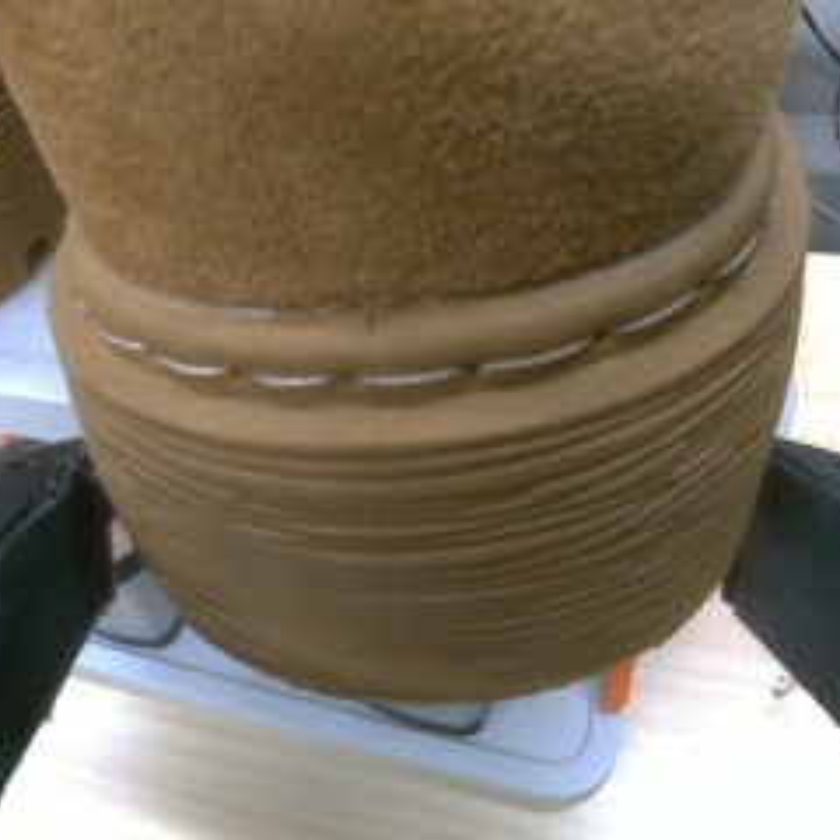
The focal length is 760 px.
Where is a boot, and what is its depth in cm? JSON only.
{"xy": [428, 260], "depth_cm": 5.4}
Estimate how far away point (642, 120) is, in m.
0.05
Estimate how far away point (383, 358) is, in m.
0.06
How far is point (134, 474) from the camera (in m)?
0.07
